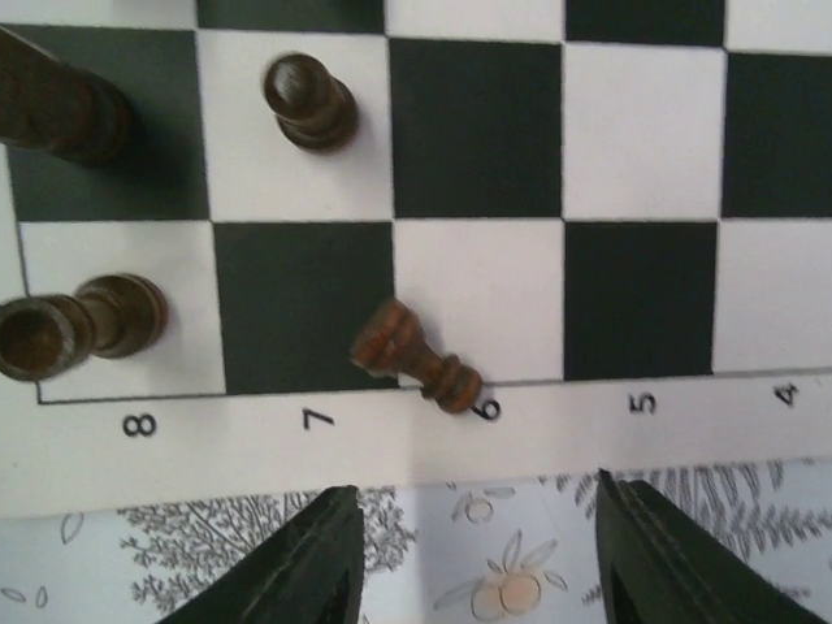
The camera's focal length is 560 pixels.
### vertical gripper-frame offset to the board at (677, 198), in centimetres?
4.2cm up

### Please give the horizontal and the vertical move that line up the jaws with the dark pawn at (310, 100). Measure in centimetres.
3.0cm left and 6.5cm up

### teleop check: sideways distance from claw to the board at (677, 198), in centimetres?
4.2cm right

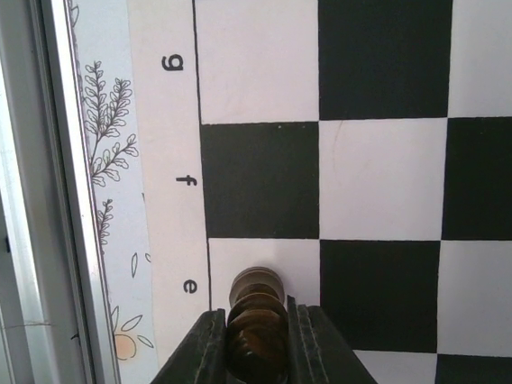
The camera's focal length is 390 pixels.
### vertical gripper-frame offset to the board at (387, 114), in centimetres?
4.3cm up

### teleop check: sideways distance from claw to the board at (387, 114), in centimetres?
3.6cm right

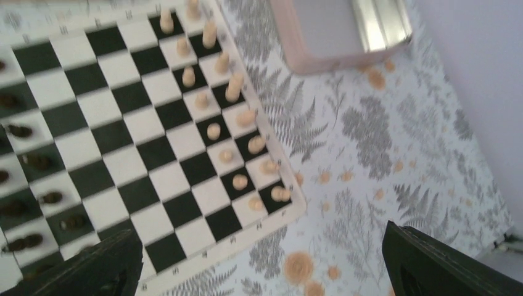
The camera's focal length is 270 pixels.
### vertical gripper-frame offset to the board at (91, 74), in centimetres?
2.0cm up

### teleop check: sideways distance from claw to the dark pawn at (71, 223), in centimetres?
20.6cm left

